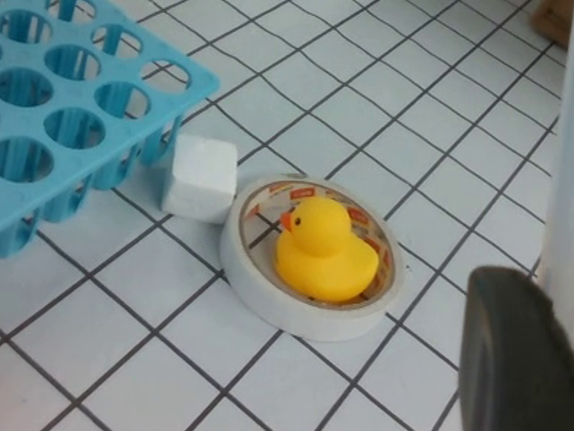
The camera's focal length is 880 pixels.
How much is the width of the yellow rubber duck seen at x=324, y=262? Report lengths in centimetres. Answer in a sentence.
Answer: Measured across, the yellow rubber duck seen at x=324, y=262 comes to 4.0 centimetres.
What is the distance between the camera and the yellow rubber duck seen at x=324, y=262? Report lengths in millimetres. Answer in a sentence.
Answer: The estimated depth of the yellow rubber duck seen at x=324, y=262 from the camera is 420 millimetres.
